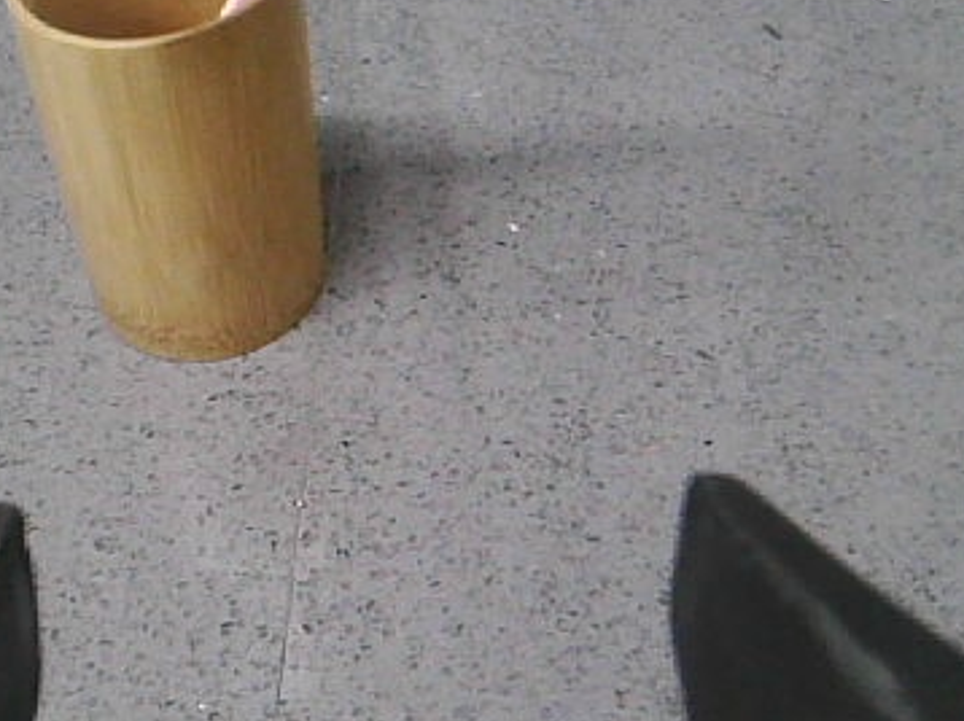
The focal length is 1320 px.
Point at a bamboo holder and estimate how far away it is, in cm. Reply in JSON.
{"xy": [170, 103], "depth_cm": 34.5}
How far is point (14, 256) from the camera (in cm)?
46.4
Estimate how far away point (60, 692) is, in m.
0.350
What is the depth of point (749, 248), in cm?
45.2
